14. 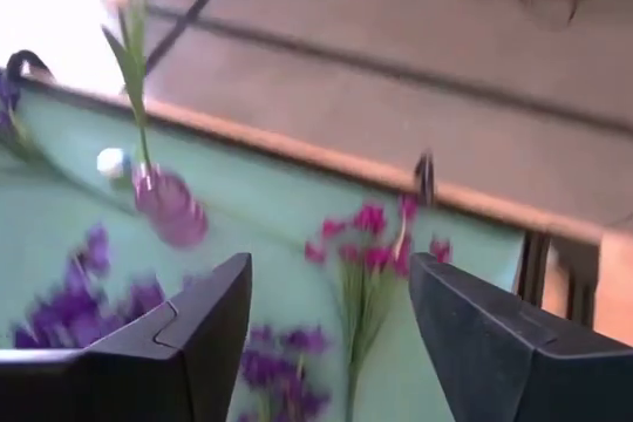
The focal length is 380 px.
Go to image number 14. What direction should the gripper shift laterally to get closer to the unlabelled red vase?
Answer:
left
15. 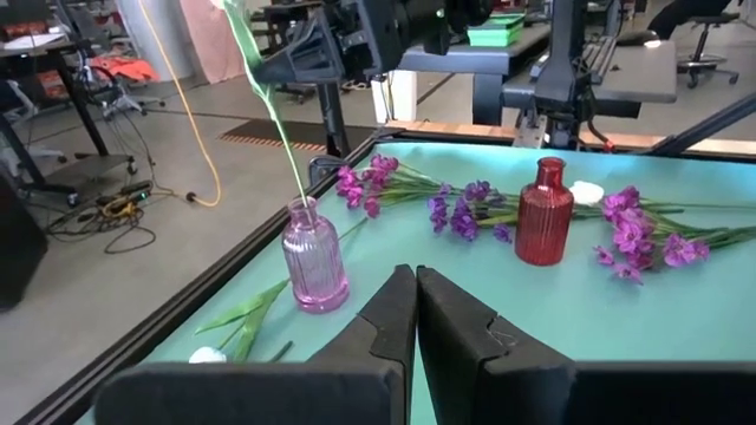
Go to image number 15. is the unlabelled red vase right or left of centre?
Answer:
right
